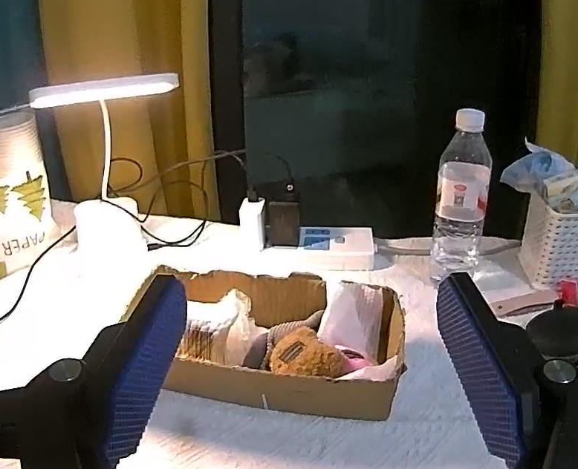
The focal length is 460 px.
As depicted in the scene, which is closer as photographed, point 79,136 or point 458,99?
point 79,136

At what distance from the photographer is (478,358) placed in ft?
0.310

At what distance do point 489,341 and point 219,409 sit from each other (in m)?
0.364

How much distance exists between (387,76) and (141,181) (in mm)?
600

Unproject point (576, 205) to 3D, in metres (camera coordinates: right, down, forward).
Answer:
(0.353, -0.023, 0.486)

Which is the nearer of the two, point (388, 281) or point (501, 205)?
point (388, 281)

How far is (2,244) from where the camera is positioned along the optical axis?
1.764 feet

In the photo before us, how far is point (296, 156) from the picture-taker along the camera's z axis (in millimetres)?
1046

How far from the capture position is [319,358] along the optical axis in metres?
0.379

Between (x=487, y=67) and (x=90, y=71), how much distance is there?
919mm

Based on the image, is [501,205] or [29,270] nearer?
[29,270]

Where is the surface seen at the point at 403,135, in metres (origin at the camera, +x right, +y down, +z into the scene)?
(0.277, -0.236, 1.063)

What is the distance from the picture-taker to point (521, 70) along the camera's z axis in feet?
3.319

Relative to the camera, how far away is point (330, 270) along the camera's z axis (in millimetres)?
605

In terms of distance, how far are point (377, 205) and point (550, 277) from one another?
652 mm

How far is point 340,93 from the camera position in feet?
3.257

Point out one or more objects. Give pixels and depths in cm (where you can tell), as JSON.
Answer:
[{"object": "brown plush toy", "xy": [303, 355], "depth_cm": 38.9}, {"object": "pink scrap", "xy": [356, 358]}]

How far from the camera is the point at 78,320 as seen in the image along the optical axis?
50.4 cm
